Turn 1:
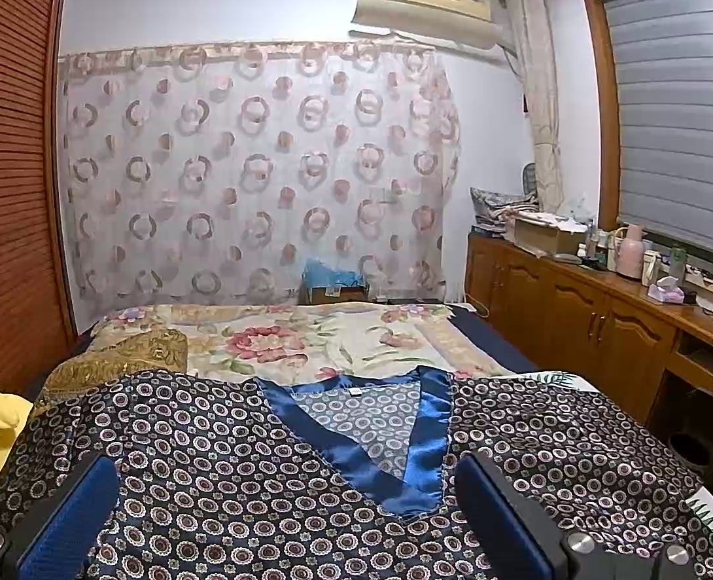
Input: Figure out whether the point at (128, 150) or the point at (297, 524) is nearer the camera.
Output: The point at (297, 524) is nearer the lens.
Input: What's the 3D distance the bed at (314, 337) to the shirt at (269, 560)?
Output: 1097 mm or so.
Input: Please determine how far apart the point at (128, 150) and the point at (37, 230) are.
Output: 1104 mm
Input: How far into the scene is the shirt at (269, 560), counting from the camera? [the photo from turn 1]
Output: Roughly 227 mm from the viewpoint.
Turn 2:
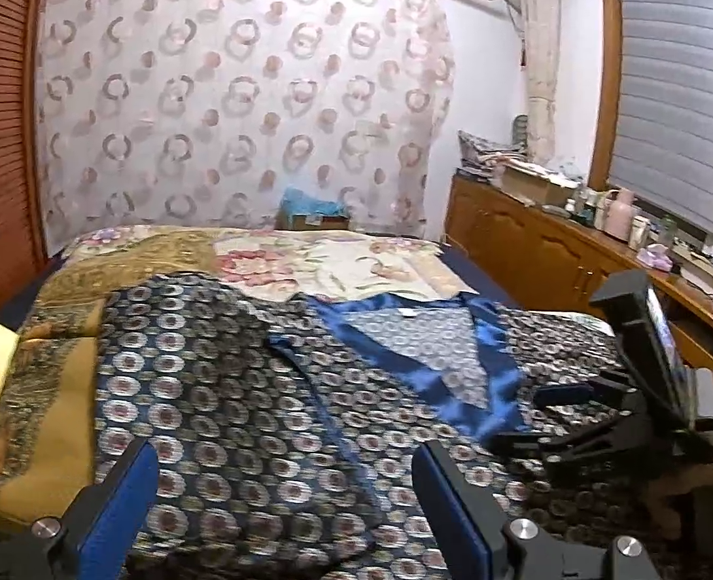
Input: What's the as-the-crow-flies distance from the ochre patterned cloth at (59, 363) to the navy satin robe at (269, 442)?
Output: Approximately 146 mm.
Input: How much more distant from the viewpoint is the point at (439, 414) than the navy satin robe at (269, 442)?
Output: 73 mm.
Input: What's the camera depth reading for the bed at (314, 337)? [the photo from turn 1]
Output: Around 1320 mm.
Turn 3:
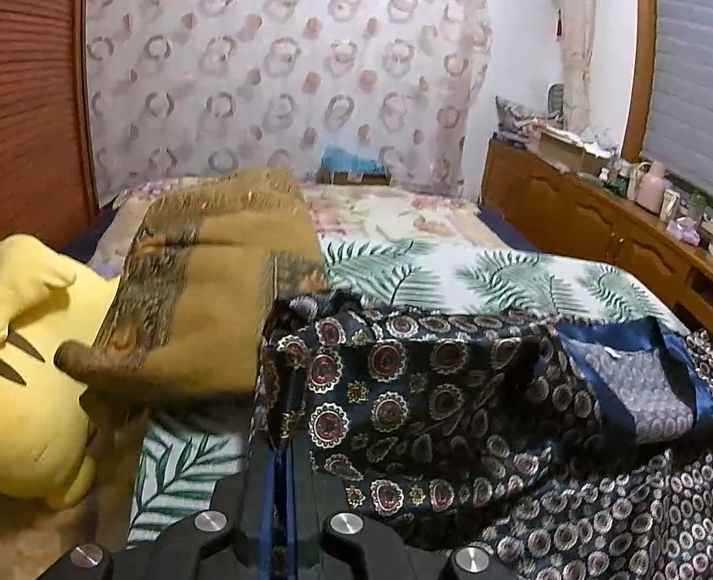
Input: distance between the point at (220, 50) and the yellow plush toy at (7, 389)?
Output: That's roughly 1978 mm.
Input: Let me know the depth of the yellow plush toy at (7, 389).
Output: Depth: 291 mm.
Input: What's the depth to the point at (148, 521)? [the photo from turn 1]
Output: Estimated at 212 mm.
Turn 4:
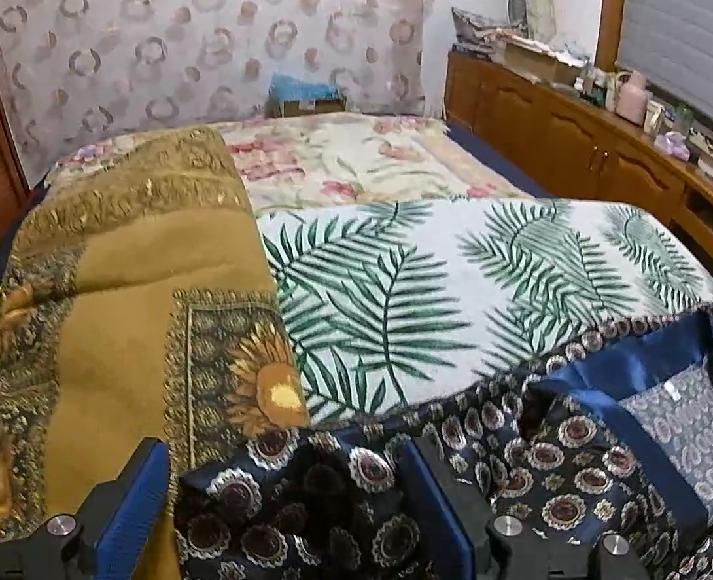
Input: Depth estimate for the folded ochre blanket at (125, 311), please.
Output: Close to 161 mm.
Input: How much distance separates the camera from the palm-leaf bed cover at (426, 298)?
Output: The palm-leaf bed cover at (426, 298) sits about 252 mm away.
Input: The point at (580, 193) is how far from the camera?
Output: It's about 1493 mm away.
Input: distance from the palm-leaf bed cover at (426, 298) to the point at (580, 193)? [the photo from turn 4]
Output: Approximately 1603 mm.
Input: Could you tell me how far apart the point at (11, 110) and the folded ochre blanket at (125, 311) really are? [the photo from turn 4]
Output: Roughly 2101 mm in a straight line.
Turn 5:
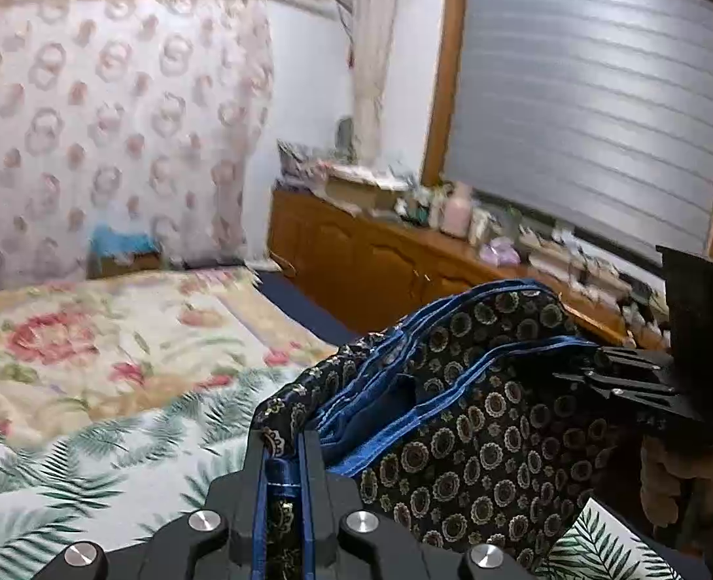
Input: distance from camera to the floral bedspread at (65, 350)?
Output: Its depth is about 785 mm.
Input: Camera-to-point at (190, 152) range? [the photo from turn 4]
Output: The point at (190, 152) sits about 251 mm away.
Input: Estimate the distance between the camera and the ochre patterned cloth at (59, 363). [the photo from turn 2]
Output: Around 203 mm.
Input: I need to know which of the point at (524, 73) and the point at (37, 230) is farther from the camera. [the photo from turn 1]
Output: The point at (524, 73), I'd say.
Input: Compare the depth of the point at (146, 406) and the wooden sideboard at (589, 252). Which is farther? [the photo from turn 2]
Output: It's the wooden sideboard at (589, 252).
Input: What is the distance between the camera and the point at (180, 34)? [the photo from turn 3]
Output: The camera is 1614 mm from the point at (180, 34).
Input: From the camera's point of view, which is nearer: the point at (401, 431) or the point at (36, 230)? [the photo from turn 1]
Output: It looks like the point at (401, 431) is nearer.
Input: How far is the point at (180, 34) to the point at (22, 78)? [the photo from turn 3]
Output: About 1326 mm apart.
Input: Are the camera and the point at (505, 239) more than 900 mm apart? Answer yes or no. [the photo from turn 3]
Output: Yes
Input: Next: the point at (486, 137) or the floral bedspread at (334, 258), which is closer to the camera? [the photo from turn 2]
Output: The floral bedspread at (334, 258) is the nearer one.
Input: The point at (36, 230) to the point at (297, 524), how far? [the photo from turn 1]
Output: It comes to 1171 mm.
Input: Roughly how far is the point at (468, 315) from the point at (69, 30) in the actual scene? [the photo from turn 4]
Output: The distance is about 2057 mm.
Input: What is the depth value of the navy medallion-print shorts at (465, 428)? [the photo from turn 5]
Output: About 189 mm from the camera.
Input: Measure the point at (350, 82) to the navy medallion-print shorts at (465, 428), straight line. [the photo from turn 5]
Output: Somewhere around 2575 mm.
